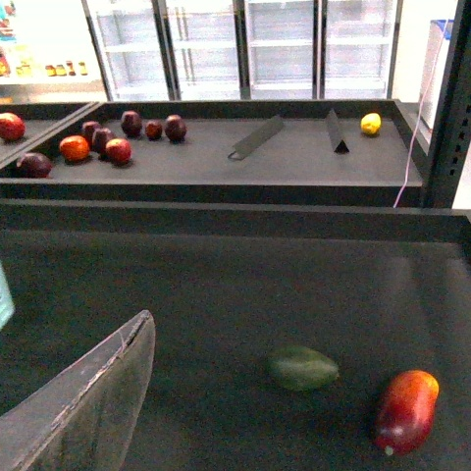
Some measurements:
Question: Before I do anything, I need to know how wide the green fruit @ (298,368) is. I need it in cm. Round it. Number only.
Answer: 6

